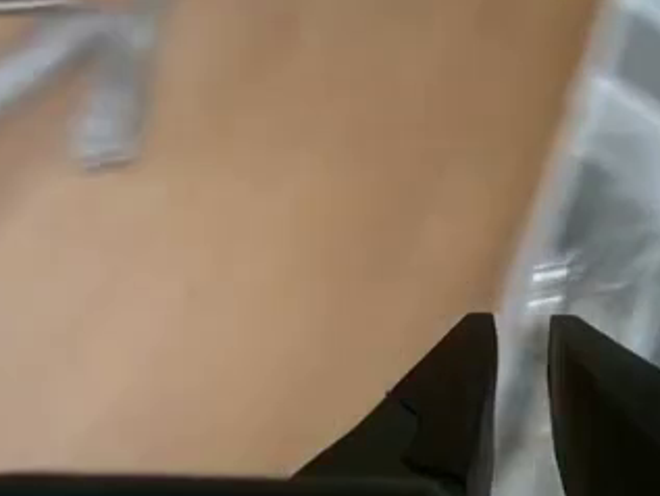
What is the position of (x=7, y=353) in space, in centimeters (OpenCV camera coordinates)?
(-10.7, 3.5, 24.7)

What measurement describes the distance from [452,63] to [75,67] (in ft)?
0.559

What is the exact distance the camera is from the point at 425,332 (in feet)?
0.935

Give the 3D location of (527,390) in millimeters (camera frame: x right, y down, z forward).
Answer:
(79, 57, 262)

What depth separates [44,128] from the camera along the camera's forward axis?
274 millimetres

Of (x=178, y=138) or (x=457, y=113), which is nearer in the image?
(x=178, y=138)

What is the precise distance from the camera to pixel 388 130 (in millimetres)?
313

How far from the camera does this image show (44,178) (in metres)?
0.268

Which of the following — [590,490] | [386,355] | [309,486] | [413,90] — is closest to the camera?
[309,486]

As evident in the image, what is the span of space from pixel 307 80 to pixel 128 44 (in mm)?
75

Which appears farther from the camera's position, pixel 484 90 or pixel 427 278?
pixel 484 90

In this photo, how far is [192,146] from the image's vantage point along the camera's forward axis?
0.286m

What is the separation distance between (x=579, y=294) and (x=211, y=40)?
196mm

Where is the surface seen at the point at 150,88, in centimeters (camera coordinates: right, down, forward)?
(-7.2, -6.6, 29.0)

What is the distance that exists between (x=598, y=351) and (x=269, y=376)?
191 millimetres

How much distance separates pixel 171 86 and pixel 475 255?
150mm

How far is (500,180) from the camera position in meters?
0.319

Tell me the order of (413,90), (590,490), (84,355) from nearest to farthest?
(590,490)
(84,355)
(413,90)

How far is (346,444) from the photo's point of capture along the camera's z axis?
66 millimetres

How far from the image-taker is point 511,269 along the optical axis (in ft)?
0.985

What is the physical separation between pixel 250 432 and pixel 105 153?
0.120 m

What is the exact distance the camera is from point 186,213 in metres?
0.277

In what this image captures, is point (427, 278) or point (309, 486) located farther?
point (427, 278)
